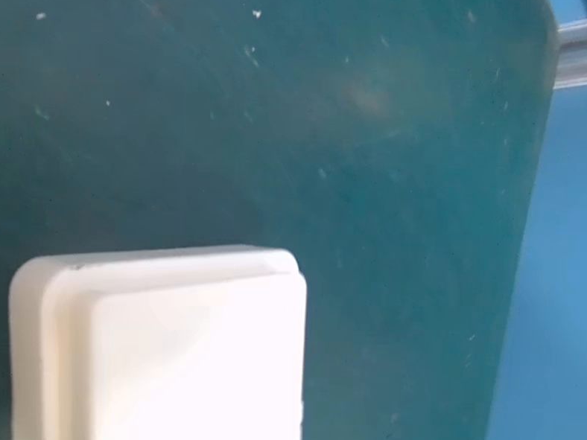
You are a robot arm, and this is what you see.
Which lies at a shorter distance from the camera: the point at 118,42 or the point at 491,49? the point at 118,42
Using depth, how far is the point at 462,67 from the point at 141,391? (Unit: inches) 10.9 inches
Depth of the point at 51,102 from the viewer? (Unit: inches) 4.9 inches
